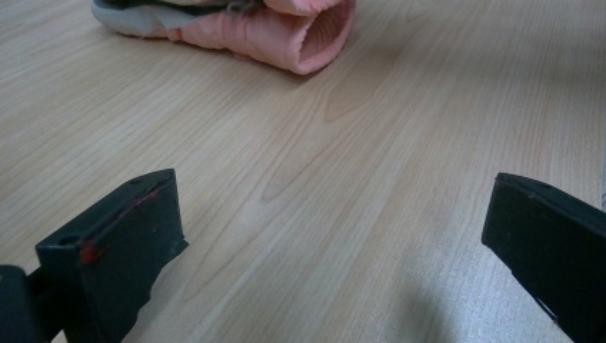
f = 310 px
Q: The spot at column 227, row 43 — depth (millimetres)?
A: Looks like 203 millimetres.
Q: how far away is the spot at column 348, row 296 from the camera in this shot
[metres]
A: Roughly 0.113 metres.
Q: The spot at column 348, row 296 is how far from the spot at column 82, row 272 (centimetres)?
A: Roughly 8.5 centimetres.
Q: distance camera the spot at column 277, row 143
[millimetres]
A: The camera is 162 millimetres from the spot at column 277, row 143.
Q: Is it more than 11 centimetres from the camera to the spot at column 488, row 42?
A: Yep
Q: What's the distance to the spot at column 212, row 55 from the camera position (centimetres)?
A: Somewhere near 21.9 centimetres.
